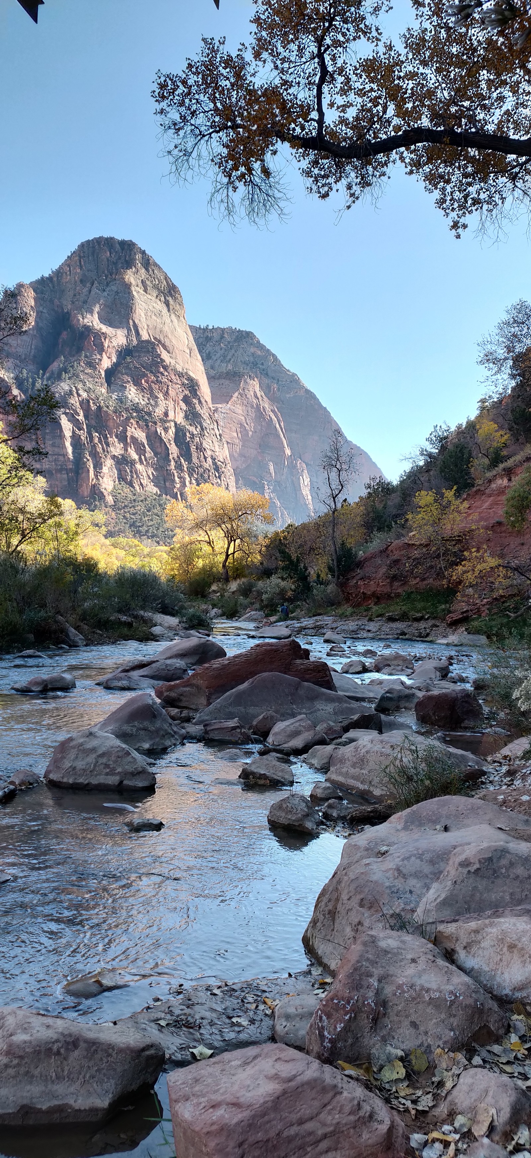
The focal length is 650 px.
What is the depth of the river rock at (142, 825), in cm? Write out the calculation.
Edge pixels: (124, 825), (163, 823)
Physical size ≈ 31.8 cm
Apparent size = sqrt((163 - 124)^2 + (825 - 823)^2) = 39 px
Depth = focal length * physical size / apparent size = 650 * 31.8 / 39 = 530.0 cm
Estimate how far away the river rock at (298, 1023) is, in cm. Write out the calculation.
Edge pixels: (309, 993), (292, 1047)
Physical size ≈ 23.7 cm
Apparent size = sqrt((309 - 292)^2 + (1047 - 993)^2) = 57 px
Depth = focal length * physical size / apparent size = 650 * 23.7 / 57 = 270.3 cm
